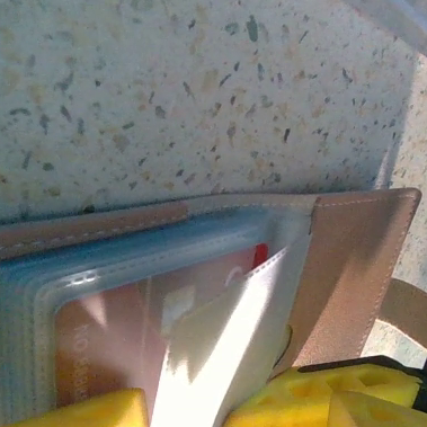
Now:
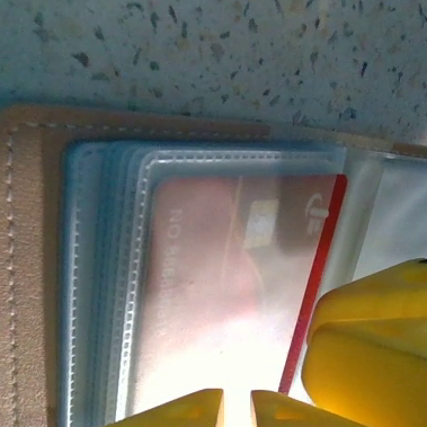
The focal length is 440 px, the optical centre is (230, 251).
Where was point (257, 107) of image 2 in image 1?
[170, 188]
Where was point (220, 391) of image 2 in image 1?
moved
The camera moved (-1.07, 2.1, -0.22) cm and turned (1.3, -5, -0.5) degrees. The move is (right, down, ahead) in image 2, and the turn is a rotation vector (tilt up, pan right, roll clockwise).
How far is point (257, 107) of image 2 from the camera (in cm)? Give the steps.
In image 1: (170, 188)
Lens distortion: small
Without the rotation = (170, 188) rotated by (-1.3, 5, 0.5) degrees = (209, 198)
Disparity in y = 198 - 107 = 91 px
Pixels from centre = 198 - 251 = -53 px
Depth = (focal length × move down - pixels from centre × move ahead) / disparity = (440 × 2.1 - (-53) × (-0.22)) / 91 = (924 - 11.66) / 91 = 912.34 / 91 = 10.0 cm
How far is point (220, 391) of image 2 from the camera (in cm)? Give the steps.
In image 1: it moved, so can't triangulate
Estimated depth ≈ 8.7 cm
